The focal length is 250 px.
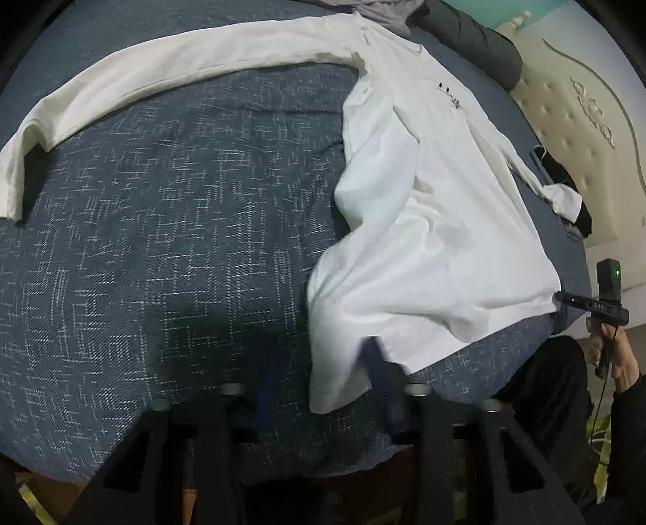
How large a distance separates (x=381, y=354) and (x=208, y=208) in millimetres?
122

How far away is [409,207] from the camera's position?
190 millimetres

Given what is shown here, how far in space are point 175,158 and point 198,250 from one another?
69 millimetres

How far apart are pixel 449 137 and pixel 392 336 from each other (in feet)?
0.956

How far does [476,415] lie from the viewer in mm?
63

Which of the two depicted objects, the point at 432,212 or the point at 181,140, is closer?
the point at 181,140

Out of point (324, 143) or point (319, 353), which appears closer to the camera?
point (319, 353)

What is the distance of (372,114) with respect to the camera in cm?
20.7

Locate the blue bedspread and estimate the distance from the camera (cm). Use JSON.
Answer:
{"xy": [162, 242], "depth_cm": 11.6}

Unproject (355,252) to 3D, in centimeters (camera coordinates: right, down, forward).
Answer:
(1.9, -1.3, 14.3)

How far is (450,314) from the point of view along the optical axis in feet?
0.539

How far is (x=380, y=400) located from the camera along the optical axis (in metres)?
0.079

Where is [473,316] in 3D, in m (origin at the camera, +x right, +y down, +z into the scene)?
(0.128, 0.034, 0.181)

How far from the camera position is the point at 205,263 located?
12.4cm

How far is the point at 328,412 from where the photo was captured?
0.125m

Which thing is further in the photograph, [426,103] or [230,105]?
[426,103]

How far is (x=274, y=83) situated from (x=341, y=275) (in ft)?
0.634

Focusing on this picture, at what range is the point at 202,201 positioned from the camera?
0.132 m
